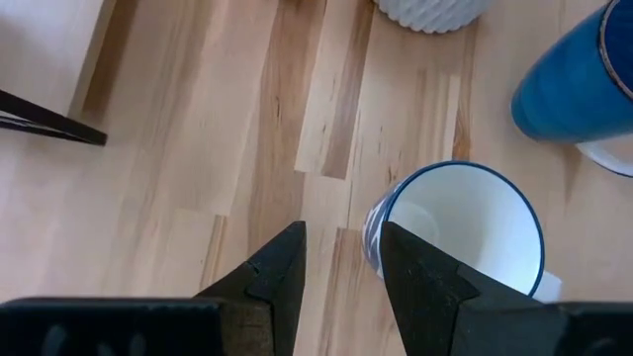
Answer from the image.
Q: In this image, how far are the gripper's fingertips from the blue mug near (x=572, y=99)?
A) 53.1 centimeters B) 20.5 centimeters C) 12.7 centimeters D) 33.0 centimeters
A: B
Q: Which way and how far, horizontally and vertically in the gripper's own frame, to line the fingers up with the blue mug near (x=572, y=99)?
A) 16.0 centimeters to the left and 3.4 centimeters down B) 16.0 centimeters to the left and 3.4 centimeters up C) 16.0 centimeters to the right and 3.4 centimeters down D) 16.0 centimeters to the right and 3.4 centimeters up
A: D
